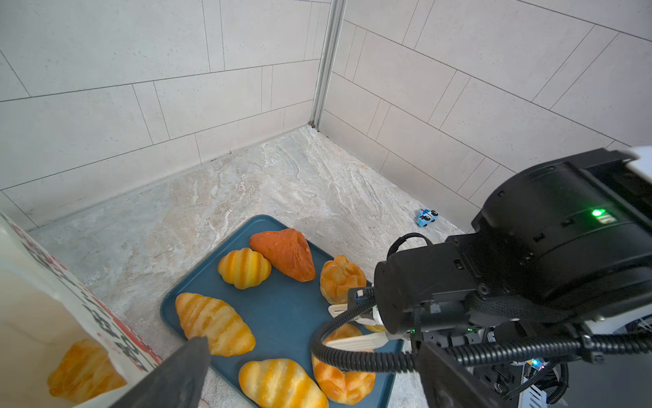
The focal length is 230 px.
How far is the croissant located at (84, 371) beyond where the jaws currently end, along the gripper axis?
~11.1 centimetres
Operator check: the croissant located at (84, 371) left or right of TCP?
Left
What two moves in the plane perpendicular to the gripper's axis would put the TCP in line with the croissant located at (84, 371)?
Left: 28.1 centimetres / down: 19.4 centimetres
